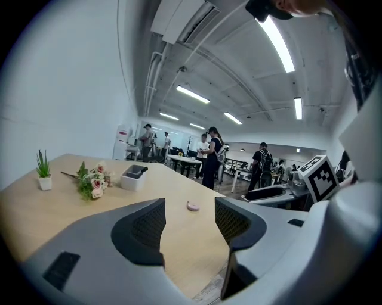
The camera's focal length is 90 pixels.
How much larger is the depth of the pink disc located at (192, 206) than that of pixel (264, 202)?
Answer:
0.20 meters
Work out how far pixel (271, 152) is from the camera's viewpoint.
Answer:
3.74 meters
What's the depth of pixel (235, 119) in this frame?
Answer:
3.77 meters
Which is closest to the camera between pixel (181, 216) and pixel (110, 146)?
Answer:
pixel (181, 216)
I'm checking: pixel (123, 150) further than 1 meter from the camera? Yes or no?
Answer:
yes
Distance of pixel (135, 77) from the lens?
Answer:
1.90 meters
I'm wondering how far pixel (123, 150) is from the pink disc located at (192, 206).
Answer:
2.56 meters
